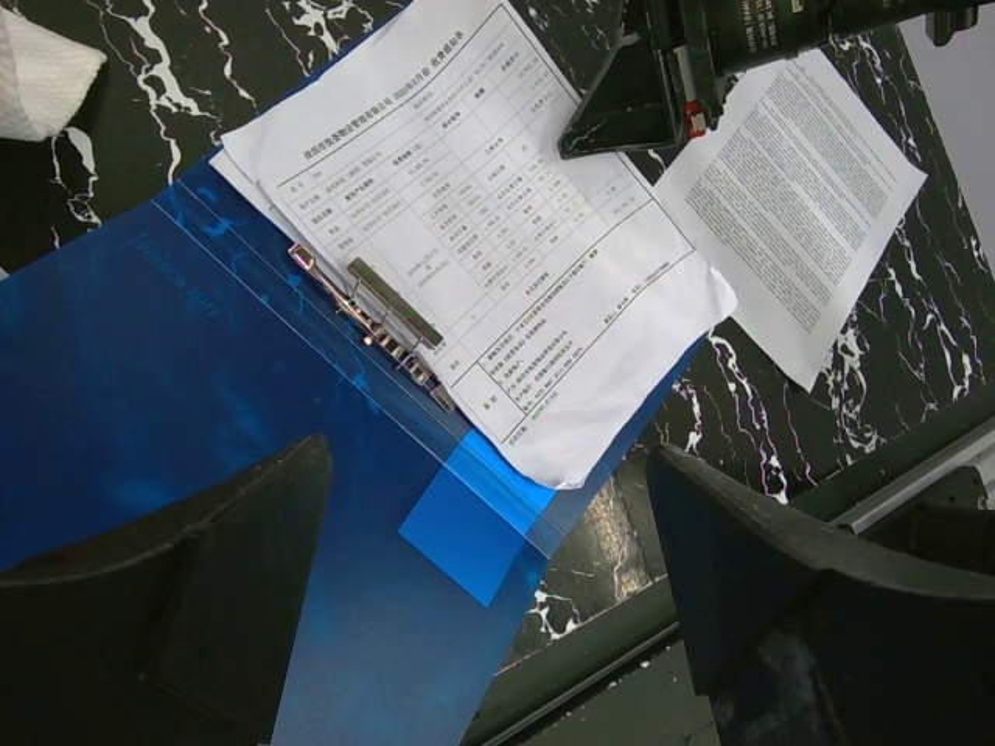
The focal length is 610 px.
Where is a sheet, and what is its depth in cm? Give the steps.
Position in the image: (412, 163)
Opposite edges: (347, 56), (644, 395)
Span in the image = √((644 - 347)² + (395 - 56)²) = 451 px
Real span ≈ 29.9 cm
Distance = focal length × real span / span in the image = 610 × 29.9 / 451 = 40.4 cm
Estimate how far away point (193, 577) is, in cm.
8.1
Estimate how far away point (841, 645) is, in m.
0.07
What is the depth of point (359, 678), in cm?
32.6
